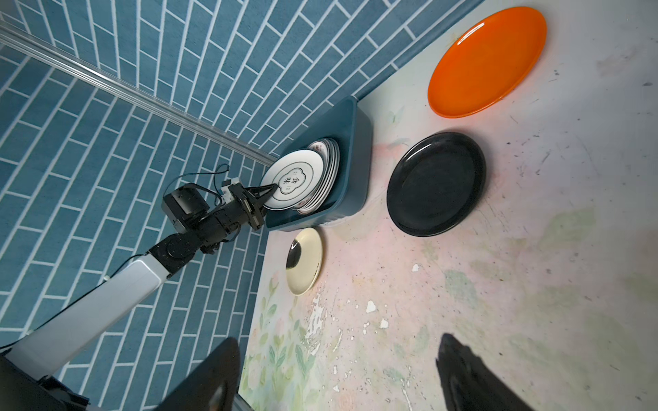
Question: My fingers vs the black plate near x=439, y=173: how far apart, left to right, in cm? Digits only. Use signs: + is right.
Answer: 16.3

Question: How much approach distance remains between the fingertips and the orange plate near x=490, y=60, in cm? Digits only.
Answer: 33.6

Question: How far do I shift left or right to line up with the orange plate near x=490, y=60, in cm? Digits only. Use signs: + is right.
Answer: 23.4

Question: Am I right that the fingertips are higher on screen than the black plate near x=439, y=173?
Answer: no

